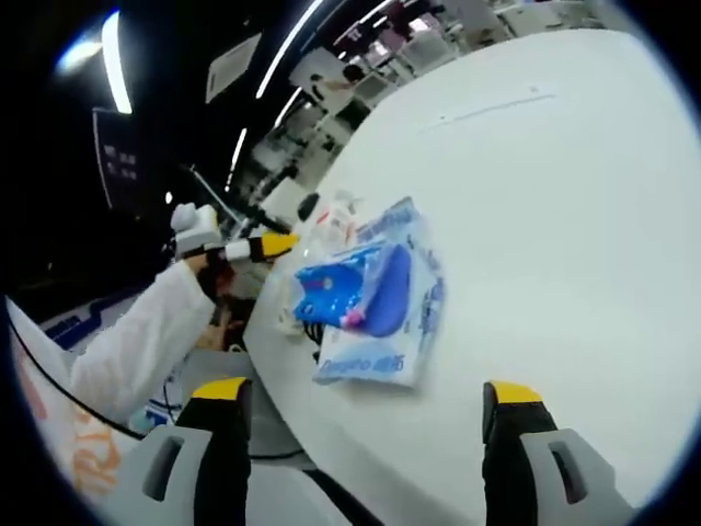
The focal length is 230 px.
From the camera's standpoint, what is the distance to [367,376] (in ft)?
0.563

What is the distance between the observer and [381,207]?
1.194 ft

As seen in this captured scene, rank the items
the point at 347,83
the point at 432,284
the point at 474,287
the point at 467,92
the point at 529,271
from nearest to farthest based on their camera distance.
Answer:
1. the point at 529,271
2. the point at 474,287
3. the point at 432,284
4. the point at 467,92
5. the point at 347,83

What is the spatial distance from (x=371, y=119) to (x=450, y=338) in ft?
2.883

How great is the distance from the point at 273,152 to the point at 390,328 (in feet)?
15.558

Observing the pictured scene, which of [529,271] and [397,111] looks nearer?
[529,271]

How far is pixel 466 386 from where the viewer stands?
0.146m

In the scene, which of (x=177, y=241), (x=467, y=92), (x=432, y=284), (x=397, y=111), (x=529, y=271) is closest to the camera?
(x=529, y=271)

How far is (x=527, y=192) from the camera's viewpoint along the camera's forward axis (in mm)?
175

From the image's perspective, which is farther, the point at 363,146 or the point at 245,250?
the point at 363,146

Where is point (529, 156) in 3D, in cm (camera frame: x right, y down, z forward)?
(18.9, -13.1, 18.5)

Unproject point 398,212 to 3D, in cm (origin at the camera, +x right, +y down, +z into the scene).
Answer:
(4.5, -7.4, 27.6)

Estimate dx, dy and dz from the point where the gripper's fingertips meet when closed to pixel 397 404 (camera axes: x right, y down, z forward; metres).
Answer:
(0.020, 0.062, 0.052)

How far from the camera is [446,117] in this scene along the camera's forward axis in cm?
36.1

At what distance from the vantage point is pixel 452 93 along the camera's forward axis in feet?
1.303

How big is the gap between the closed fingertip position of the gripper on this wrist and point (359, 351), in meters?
0.080

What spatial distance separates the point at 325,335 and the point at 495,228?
0.205m

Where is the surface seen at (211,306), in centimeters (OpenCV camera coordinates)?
(-21.3, 4.8, 27.7)

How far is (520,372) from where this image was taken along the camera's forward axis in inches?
4.74

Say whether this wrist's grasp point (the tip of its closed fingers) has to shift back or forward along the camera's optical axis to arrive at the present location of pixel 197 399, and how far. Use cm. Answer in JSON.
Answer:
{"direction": "back", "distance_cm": 5.7}

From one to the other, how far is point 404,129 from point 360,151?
186mm

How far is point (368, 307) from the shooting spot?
221 mm

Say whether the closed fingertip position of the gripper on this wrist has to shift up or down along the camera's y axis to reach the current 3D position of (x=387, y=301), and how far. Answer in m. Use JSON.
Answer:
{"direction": "up", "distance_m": 0.027}

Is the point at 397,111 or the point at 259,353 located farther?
the point at 397,111

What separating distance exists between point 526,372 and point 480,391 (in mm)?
37

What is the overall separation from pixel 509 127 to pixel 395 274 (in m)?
0.263

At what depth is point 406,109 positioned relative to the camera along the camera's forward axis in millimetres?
555
